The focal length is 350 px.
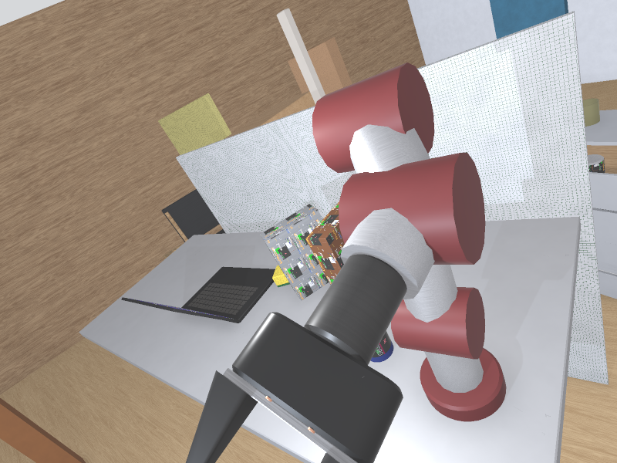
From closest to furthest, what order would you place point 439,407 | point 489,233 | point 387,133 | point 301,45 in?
point 387,133 < point 439,407 < point 489,233 < point 301,45

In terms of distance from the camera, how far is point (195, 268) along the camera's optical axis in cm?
144.4

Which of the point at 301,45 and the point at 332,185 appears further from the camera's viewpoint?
the point at 301,45

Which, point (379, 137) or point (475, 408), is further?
point (475, 408)

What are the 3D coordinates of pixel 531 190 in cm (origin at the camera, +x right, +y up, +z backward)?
(60.2, 10.9, -93.8)

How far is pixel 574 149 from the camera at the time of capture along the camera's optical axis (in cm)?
82.5

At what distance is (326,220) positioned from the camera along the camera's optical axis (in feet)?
2.563

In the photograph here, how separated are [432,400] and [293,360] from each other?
391 millimetres

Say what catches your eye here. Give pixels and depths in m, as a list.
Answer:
- box (297, 251): 0.889 m
- laptop (224, 294): 1.128 m

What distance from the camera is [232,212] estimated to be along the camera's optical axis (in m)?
1.818

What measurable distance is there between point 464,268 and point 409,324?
366 mm

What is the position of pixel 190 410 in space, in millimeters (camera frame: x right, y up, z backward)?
(-677, -1020, -1989)

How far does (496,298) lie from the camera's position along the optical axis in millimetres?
670

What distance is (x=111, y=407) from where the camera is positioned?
92.07 inches

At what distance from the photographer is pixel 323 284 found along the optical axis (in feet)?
3.108

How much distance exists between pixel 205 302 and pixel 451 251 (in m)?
1.002

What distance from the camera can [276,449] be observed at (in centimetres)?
155.1

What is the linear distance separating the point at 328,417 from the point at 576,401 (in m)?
1.424
